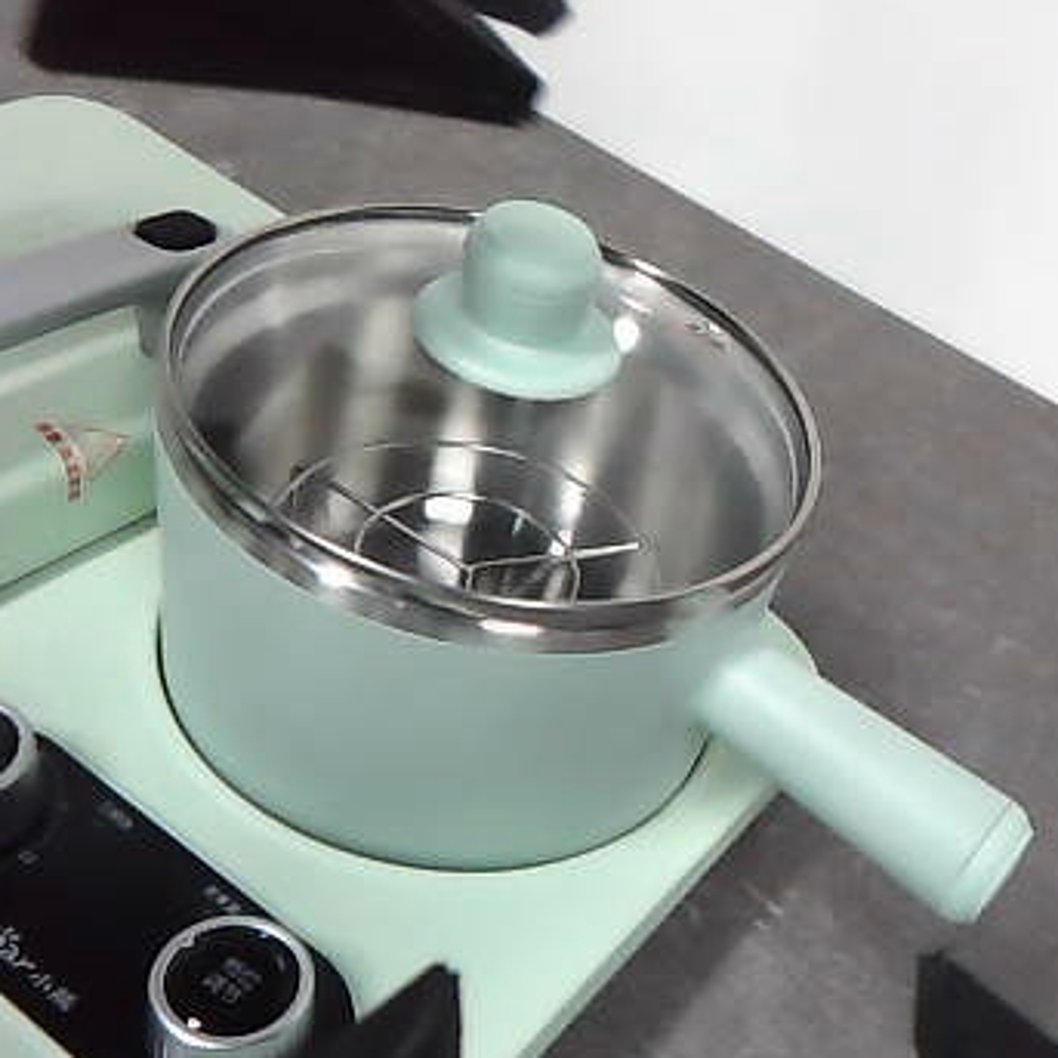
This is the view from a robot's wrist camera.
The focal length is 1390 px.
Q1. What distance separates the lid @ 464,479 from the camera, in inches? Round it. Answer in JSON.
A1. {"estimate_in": 15}

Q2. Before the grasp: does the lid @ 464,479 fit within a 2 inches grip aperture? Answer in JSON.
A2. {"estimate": false}

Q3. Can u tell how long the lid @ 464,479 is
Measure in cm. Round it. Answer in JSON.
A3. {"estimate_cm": 15}

